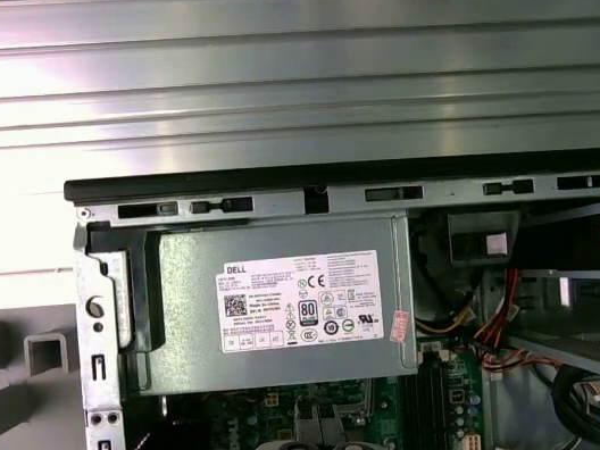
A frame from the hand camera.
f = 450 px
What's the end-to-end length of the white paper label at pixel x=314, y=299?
0.078 m
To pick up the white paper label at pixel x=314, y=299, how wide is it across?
0.042 m
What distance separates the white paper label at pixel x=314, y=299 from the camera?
0.216 m
